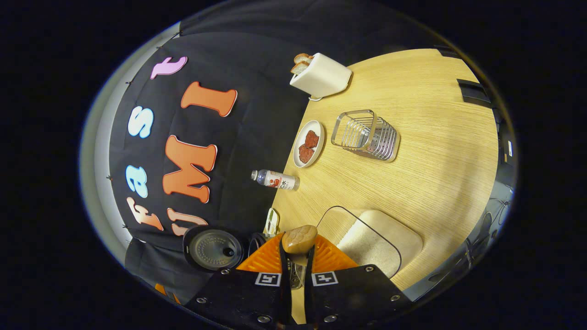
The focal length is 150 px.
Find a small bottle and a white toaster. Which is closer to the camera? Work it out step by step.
Small bottle: pixel (275, 178), depth ≈ 51.6 cm
White toaster: pixel (318, 75), depth ≈ 33.7 cm
Depths: 33.7 < 51.6
Answer: white toaster
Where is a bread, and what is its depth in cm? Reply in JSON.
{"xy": [299, 239], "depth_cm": 10.5}
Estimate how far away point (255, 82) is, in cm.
58.2
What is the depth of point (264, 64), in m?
0.553
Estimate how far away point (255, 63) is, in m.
0.536
